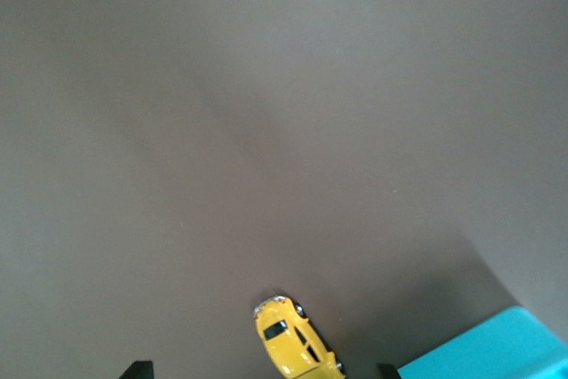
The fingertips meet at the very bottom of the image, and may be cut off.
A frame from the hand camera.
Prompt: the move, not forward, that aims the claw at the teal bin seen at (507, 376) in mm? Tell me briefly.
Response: I'd say 156 mm right and 45 mm down.

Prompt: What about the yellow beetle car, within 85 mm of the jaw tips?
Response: no

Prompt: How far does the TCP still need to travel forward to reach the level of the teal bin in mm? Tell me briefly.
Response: 80 mm in the pointing direction.

